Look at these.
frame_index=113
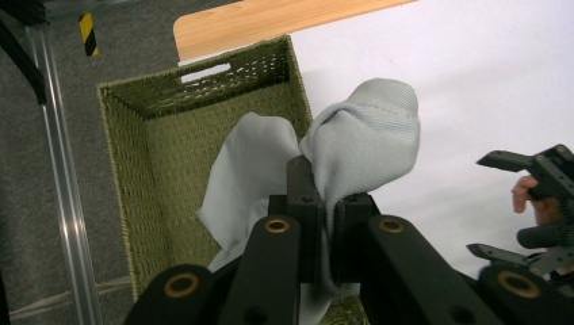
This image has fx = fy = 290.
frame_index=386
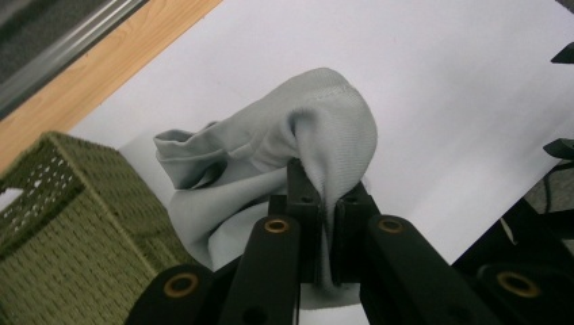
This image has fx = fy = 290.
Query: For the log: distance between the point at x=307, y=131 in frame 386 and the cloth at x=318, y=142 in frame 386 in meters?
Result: Around 0.007 m
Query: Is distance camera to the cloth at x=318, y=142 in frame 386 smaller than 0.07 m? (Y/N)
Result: N
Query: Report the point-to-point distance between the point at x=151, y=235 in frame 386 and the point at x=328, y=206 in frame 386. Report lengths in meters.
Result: Around 0.295 m
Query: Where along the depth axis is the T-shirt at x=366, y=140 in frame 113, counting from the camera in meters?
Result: Around 0.088 m
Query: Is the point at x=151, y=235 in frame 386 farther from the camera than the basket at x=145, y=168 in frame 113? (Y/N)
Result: N
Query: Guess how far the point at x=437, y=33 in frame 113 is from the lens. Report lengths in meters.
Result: Around 0.500 m
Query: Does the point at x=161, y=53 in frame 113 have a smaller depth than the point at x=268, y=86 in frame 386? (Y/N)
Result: N
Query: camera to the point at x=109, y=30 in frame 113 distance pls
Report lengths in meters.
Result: Around 1.188 m
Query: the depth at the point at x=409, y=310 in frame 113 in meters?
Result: Around 0.051 m
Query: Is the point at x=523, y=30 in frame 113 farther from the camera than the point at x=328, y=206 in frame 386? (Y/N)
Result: Y
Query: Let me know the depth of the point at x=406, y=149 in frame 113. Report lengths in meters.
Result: Around 0.091 m
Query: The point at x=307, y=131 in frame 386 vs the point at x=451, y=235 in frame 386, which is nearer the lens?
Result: The point at x=307, y=131 in frame 386
